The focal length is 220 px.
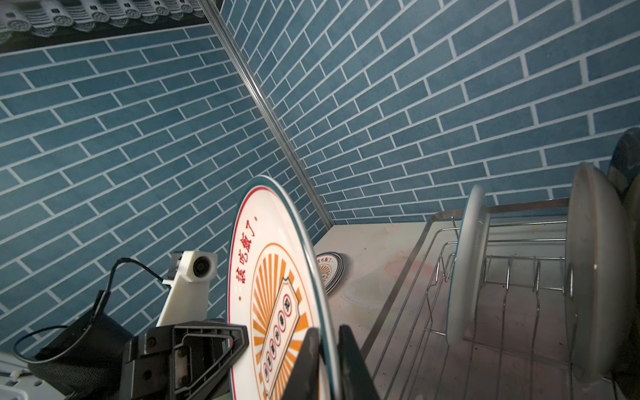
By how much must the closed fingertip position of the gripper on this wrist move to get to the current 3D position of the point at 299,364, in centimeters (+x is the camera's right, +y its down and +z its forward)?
(-0.7, -0.4, -2.2)

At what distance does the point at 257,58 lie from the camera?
0.778 meters

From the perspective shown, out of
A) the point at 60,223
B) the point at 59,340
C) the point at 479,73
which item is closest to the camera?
the point at 59,340

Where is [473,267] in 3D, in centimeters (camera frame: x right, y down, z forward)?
(16.1, 5.8, 24.5)

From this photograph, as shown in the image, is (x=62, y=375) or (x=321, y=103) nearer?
(x=62, y=375)

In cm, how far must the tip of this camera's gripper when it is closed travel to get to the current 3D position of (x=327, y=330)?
1.9

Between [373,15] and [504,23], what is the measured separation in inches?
9.61

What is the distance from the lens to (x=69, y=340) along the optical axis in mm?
217

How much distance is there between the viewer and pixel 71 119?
554 millimetres

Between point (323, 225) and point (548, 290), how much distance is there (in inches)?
30.55

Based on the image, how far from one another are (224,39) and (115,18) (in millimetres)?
289

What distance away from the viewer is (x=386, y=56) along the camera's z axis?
510 millimetres

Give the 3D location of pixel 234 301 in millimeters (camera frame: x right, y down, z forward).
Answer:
(-85, 81, 212)

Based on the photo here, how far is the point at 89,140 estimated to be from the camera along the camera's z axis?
0.571 metres

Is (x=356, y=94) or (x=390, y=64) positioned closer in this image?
(x=390, y=64)

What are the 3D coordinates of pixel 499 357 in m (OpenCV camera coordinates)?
(0.235, 0.187, 0.304)

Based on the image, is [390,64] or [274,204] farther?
[390,64]

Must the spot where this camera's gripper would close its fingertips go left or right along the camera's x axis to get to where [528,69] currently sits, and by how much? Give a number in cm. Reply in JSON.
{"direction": "right", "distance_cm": 34.4}

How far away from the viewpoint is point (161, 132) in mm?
668

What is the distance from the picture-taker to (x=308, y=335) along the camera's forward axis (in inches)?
3.36

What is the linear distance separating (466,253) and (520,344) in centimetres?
18.0

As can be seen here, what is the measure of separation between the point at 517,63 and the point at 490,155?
0.162 m

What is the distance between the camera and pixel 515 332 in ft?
1.039

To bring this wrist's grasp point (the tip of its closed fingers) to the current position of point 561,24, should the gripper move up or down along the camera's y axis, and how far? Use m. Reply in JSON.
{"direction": "up", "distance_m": 0.310}

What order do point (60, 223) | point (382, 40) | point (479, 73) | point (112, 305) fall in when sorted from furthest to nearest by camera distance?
point (112, 305)
point (60, 223)
point (382, 40)
point (479, 73)

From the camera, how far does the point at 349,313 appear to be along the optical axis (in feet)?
1.698

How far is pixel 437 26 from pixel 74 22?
2.791 ft
